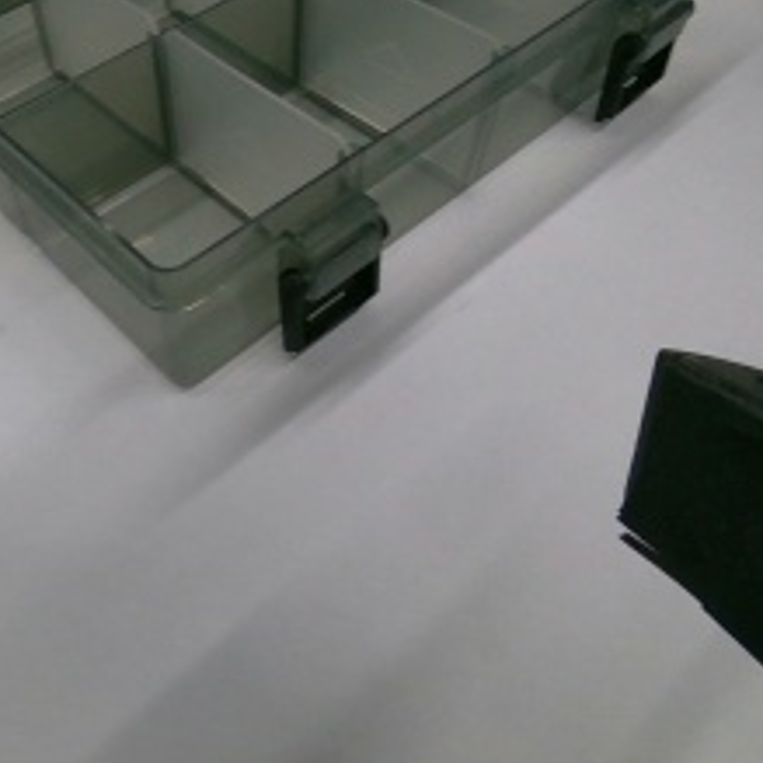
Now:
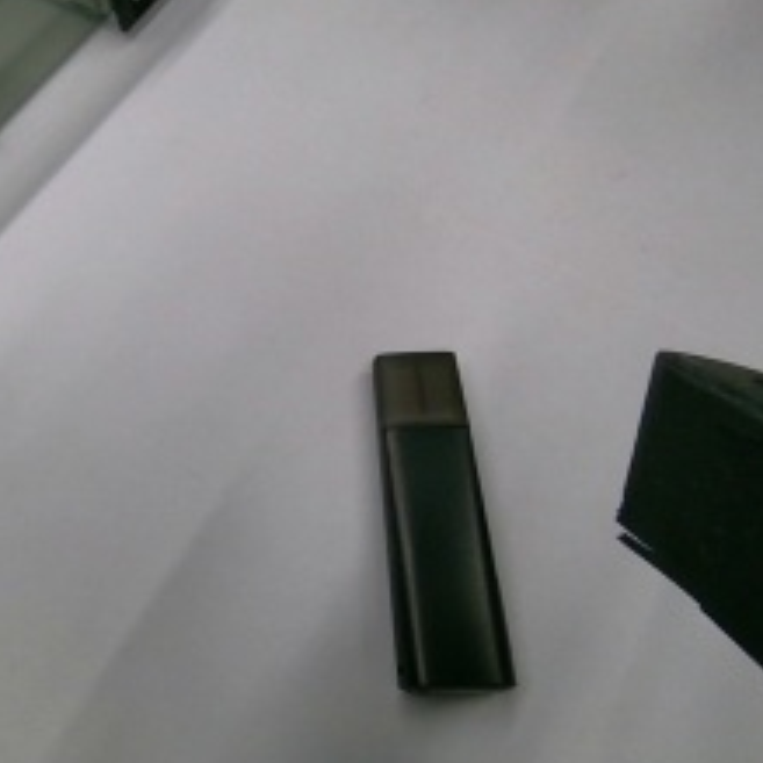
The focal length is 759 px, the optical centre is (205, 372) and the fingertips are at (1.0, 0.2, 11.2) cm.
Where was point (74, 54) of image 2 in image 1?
[544, 133]
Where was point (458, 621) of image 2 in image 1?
out of view
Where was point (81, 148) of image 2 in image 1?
[555, 214]
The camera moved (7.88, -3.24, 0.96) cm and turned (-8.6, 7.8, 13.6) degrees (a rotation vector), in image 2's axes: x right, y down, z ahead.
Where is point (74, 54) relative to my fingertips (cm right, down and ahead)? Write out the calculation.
Match in image 1: (544, 133)
Lens distortion: small
With the camera's turn undone = (544, 133) rotated by (8.6, -7.8, -13.6) degrees = (366, -49)
Shift in x = 366 - 74 = 292 px
Pixels from centre = 366 - 205 = 161 px
Depth = (focal length * move right - pixels from centre * move ahead) / shift = (759 * 7.88 - 161 * 0.96) / 292 = (5980.92 - 154.56) / 292 = 5826.36 / 292 = 20.0 cm
Right of the camera = (x - centre x) * depth / focal length = (74 - 205) * 20.0 / 759 = -3.5 cm
Down from the camera = (y - centre y) * depth / focal length = (54 - 372) * 20.0 / 759 = -8.4 cm
Offset = (right, down, depth) - fingertips = (-3.5, -8.4, 20.0) - (1.0, 0.2, 11.2) = (-4.5, -8.6, 8.8) cm
Is that point where the fingertips would close? no
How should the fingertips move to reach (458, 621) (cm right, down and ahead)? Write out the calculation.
Match in image 1: out of view, so can't triangulate
Depth ~ 12.5 cm
Right of the camera = (x - centre x) * depth / focal length = (458 - 205) * 12.5 / 759 = 4.2 cm
Down from the camera = (y - centre y) * depth / focal length = (621 - 372) * 12.5 / 759 = 4.1 cm
Offset = (right, down, depth) - fingertips = (4.2, 4.1, 12.5) - (1.0, 0.2, 11.2) = (3.2, 3.9, 1.3) cm
Is that point where the fingertips would close? no
